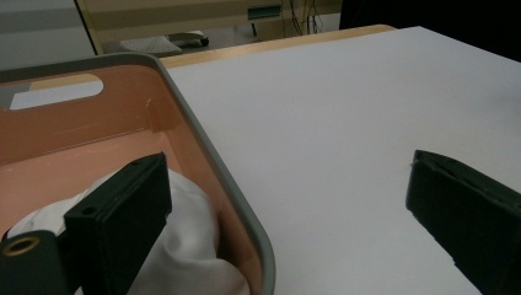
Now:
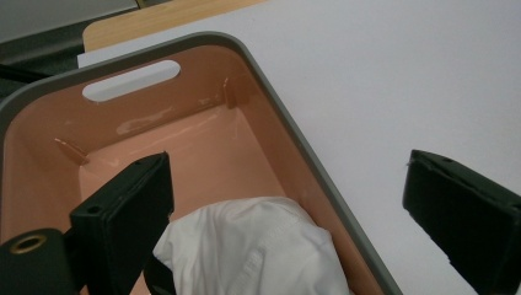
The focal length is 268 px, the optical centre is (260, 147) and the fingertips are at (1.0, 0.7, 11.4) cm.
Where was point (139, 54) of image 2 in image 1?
[59, 63]
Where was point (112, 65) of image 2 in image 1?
[32, 70]
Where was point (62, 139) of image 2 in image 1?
out of view
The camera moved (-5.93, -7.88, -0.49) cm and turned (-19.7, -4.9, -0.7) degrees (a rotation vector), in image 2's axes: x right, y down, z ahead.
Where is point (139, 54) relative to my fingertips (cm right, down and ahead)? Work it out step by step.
Same point in image 1: (59, 63)
Lens distortion: small
Corrected for the turn = (59, 63) rotated by (19.7, 4.9, 0.7) degrees = (61, -48)
Parallax in y = -48 − 54 = -102 px
Pixels from centre = -48 − 147 = -195 px
Depth = (focal length × move down − pixels from centre × move ahead) / parallax = (268 × (-7.88) − (-195) × (-0.49)) / (-102) = (-2111.84 − 95.55) / (-102) = -2207.39 / (-102) = 21.6 cm
Right of the camera = (x − centre x) × depth / focal length = (139 − 260) × 21.6 / 268 = -9.8 cm
Down from the camera = (y − centre y) × depth / focal length = (54 − 147) × 21.6 / 268 = -7.5 cm
From the fingertips = (right, down, depth) − fingertips = (-9.8, -7.5, 21.6) − (1.0, 0.7, 11.4) = (-10.8, -8.2, 10.2) cm
Would the fingertips close on that exact spot? no
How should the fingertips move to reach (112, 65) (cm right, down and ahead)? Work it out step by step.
Same point in image 1: (32, 70)
Lens distortion: small
Corrected for the turn = (32, 70) rotated by (19.7, 4.9, 0.7) degrees = (36, -38)
Parallax in y = -38 − 65 = -103 px
Pixels from centre = -38 − 147 = -185 px
Depth = (focal length × move down − pixels from centre × move ahead) / parallax = (268 × (-7.88) − (-185) × (-0.49)) / (-103) = (-2111.84 − 90.65) / (-103) = -2202.49 / (-103) = 21.4 cm
Right of the camera ≈ -12.0 cm
Down from the camera ≈ -6.6 cm
From the fingertips = (right, down, depth) − fingertips = (-12.0, -6.6, 21.4) − (1.0, 0.7, 11.4) = (-13.0, -7.3, 10.0) cm
Would the fingertips close on that exact spot? no
